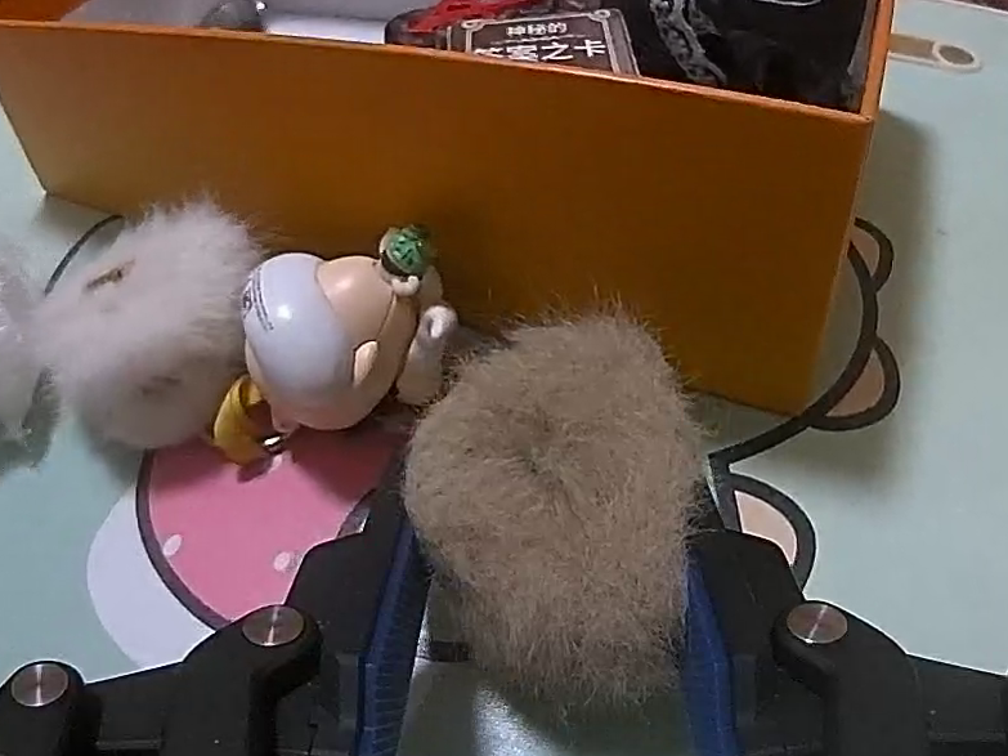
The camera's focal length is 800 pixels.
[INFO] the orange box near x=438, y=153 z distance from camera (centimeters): 13.2
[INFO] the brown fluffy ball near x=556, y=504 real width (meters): 0.036
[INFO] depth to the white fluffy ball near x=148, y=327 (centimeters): 13.5
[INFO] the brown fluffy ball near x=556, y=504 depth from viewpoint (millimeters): 93
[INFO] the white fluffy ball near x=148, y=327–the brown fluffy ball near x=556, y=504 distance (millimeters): 87
